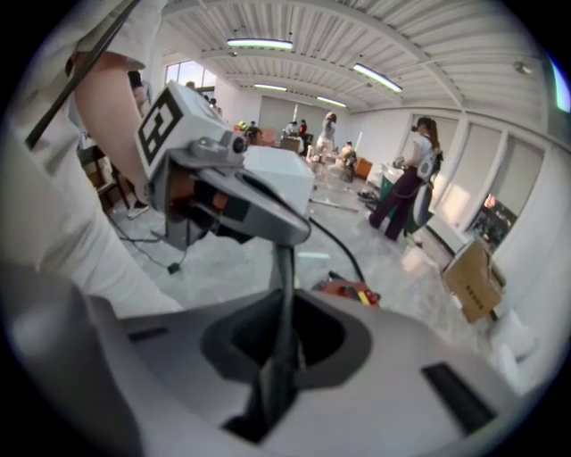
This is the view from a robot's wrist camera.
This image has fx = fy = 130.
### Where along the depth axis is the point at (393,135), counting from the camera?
roughly 303.2 cm

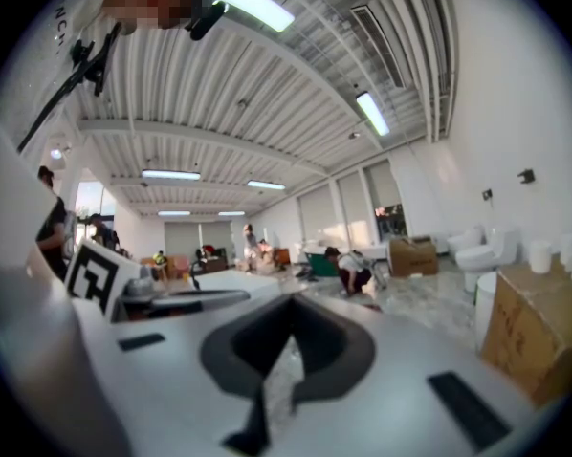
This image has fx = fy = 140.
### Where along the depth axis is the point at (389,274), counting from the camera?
roughly 217.9 cm

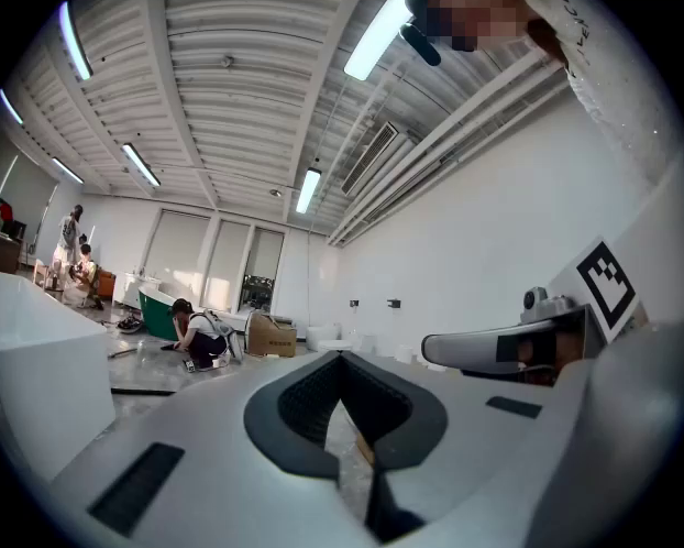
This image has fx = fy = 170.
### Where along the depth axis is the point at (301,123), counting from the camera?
roughly 137.5 cm

